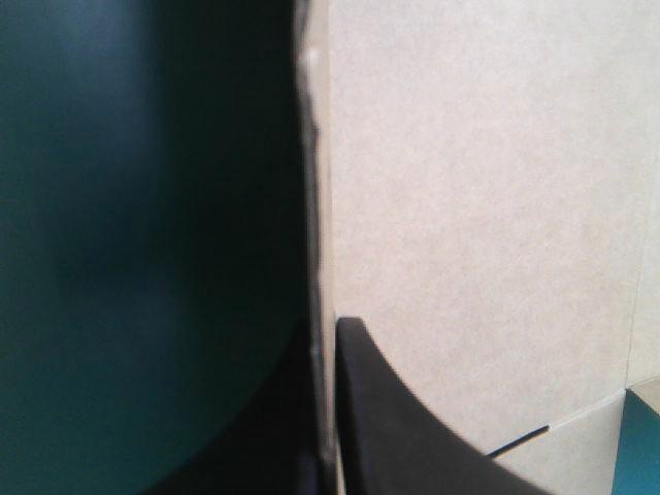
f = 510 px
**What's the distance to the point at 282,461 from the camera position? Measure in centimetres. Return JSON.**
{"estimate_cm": 6.5}

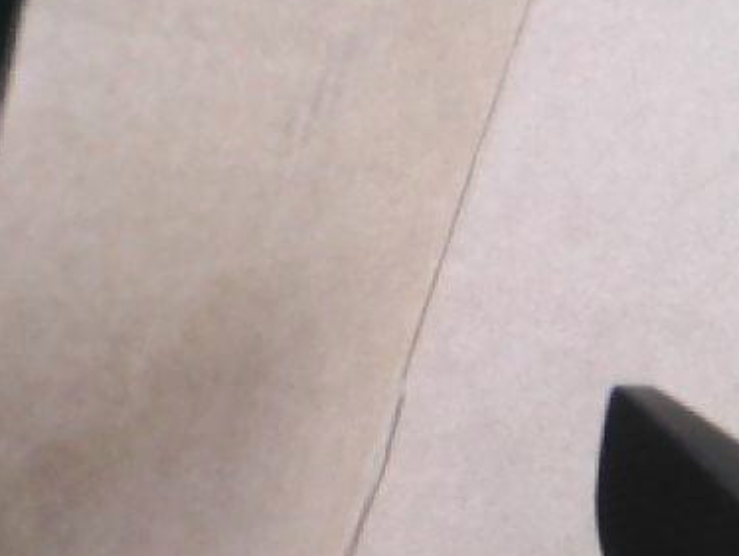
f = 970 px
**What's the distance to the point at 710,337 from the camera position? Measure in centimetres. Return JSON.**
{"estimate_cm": 22.0}

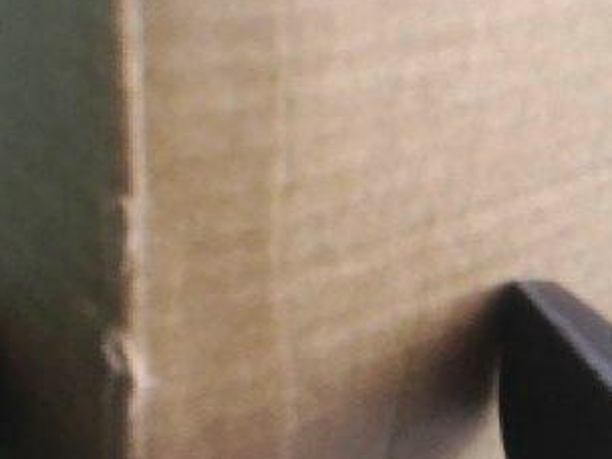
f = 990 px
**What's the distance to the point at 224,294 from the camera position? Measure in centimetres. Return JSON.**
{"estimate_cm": 9.2}

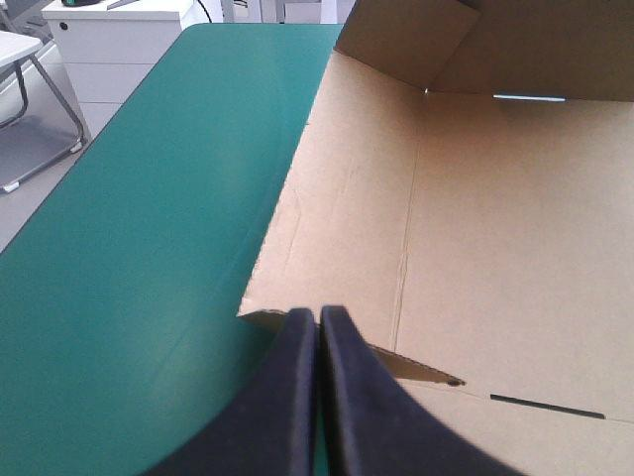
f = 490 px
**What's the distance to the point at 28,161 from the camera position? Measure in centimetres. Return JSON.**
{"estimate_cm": 173.6}

